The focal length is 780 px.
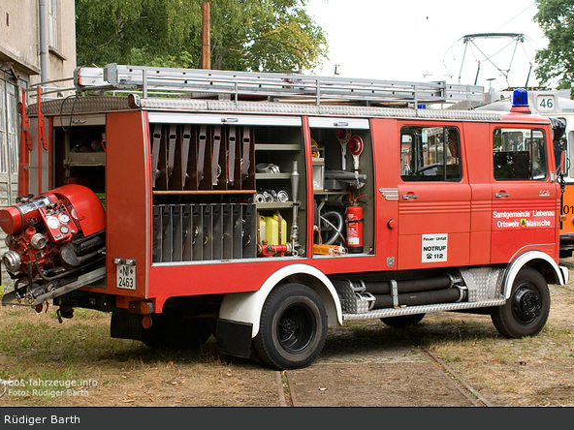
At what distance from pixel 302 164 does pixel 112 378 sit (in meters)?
2.82

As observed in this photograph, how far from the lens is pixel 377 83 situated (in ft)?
29.0

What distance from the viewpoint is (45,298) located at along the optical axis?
22.9ft

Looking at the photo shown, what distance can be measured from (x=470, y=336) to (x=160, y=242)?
475 cm

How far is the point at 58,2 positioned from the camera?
54.8ft

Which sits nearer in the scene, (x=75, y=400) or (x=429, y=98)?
(x=75, y=400)

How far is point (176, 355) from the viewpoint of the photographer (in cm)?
843

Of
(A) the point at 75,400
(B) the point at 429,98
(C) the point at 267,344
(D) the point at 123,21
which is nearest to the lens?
(A) the point at 75,400

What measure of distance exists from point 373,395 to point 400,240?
7.67 ft

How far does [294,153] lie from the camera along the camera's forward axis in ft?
26.6

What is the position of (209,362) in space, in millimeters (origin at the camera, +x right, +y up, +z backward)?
(-791, -1517, -7982)

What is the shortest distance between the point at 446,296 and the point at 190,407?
399 cm

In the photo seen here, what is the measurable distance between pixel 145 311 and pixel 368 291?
8.85 ft

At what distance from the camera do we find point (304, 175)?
8008 millimetres

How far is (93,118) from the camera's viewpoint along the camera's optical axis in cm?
737

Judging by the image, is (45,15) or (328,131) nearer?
(328,131)

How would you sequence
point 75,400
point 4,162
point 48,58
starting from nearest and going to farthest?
point 75,400 → point 4,162 → point 48,58

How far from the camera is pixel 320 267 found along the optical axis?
8.04 m

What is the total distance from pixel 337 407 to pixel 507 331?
13.3ft

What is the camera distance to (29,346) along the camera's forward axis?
348 inches

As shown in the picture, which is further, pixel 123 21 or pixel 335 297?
pixel 123 21

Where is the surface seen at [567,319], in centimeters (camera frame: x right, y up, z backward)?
(399, -148, -1108)

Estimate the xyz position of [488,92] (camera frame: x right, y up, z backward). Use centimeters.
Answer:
(268, 163, -1037)
